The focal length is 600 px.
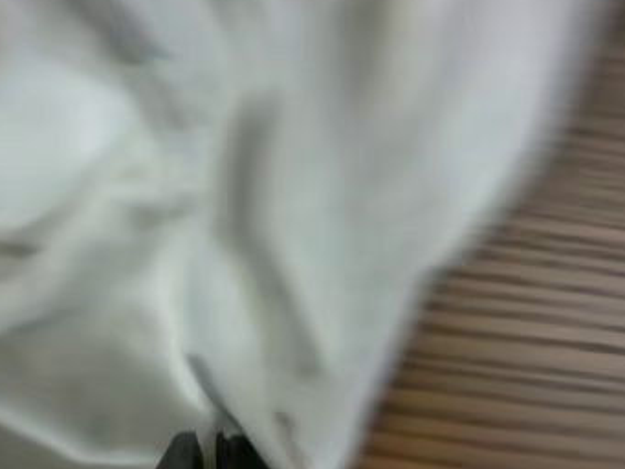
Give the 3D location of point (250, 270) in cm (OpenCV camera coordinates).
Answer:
(-1.4, 0.8, 12.7)

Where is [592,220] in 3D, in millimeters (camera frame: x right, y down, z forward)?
(58, -3, 134)

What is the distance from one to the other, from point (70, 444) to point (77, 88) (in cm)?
9.2

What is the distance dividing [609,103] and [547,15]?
0.022 metres

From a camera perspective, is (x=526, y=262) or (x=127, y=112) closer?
(x=127, y=112)

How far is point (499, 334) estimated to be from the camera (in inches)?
5.83

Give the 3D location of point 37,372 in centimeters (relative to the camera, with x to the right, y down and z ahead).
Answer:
(-6.8, 3.4, 13.9)

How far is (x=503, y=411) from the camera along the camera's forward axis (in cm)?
16.0

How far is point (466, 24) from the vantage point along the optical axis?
0.112 meters

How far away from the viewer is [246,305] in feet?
0.429

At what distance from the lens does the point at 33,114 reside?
113 millimetres

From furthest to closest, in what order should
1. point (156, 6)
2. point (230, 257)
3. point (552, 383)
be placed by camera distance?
point (552, 383), point (230, 257), point (156, 6)

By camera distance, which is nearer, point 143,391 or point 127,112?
point 127,112

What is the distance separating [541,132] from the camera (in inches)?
4.91

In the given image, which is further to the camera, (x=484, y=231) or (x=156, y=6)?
(x=484, y=231)

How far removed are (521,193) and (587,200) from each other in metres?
0.014

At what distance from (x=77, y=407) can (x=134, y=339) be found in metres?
0.027

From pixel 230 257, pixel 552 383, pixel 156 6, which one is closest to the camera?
pixel 156 6

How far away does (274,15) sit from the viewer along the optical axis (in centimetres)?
10.8

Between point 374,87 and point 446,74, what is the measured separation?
0.044 ft

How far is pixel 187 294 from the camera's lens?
0.424 feet

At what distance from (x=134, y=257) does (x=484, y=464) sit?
11.1 cm

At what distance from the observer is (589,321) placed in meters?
0.147
